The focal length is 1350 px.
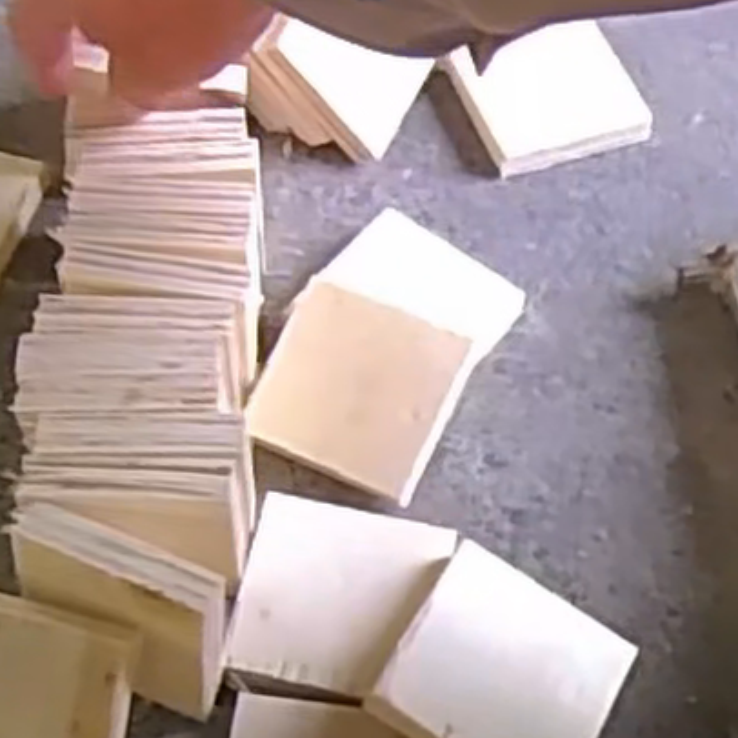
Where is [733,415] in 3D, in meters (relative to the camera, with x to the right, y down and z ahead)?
(0.147, 0.019, 0.555)

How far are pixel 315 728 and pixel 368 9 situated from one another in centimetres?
24.1

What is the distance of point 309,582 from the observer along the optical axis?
0.497 m

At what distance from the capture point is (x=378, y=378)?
1.742 feet

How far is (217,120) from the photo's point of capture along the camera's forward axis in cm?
54.0

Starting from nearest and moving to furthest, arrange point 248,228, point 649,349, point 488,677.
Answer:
point 488,677 < point 248,228 < point 649,349

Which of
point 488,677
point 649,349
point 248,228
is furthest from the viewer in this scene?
point 649,349

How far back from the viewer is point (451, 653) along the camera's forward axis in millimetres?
472

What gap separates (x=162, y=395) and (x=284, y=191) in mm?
175

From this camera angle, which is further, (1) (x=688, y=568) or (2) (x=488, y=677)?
(1) (x=688, y=568)

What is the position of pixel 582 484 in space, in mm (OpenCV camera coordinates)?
(84, 46, 540)

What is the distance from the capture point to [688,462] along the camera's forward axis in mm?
544

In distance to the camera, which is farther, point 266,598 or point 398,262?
point 398,262

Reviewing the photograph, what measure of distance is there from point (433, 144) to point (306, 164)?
0.197ft

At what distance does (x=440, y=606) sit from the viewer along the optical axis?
19.00 inches

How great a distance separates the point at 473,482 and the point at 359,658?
9.3cm

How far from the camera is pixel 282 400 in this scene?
536 millimetres

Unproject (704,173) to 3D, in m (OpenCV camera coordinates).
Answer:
(0.153, -0.090, 0.626)

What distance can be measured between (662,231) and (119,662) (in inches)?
12.37

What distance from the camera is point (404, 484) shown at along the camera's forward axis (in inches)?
20.41

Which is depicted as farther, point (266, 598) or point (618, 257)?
point (618, 257)

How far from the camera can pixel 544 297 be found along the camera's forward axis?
586 millimetres

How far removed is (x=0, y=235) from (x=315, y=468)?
0.176 meters
